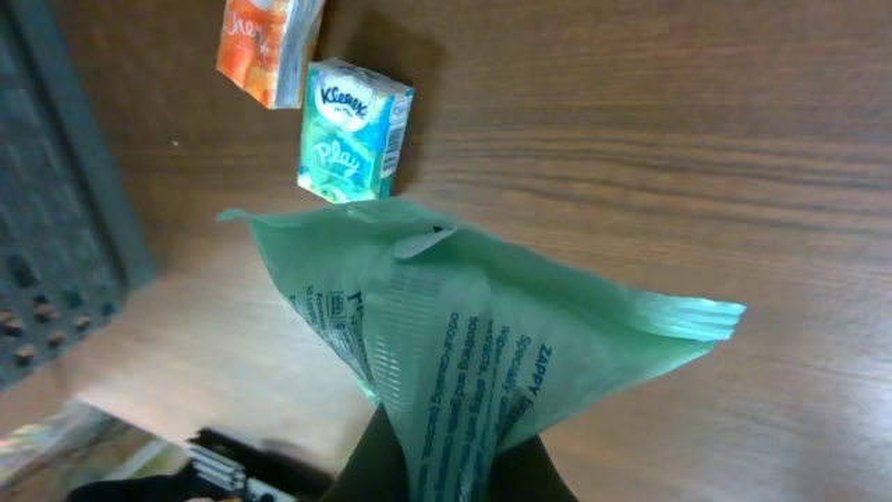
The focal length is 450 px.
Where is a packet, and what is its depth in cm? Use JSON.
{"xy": [271, 27], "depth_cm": 23.7}
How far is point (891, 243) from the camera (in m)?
0.180
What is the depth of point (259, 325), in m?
0.402
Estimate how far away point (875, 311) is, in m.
0.191
